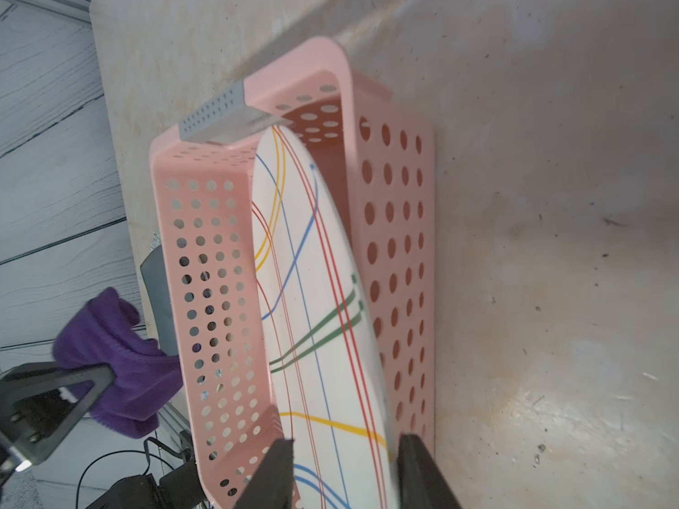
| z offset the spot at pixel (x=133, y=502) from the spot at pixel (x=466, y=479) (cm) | 21.6 |
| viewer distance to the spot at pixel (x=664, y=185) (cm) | 11.5 |
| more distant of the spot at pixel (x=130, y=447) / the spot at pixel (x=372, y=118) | spot at pixel (x=130, y=447) |
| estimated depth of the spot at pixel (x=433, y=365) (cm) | 18.3 |
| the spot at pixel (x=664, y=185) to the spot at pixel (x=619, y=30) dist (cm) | 5.7 |
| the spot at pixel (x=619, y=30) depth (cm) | 11.8 |
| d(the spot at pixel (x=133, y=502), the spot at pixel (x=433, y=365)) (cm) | 47.5 |
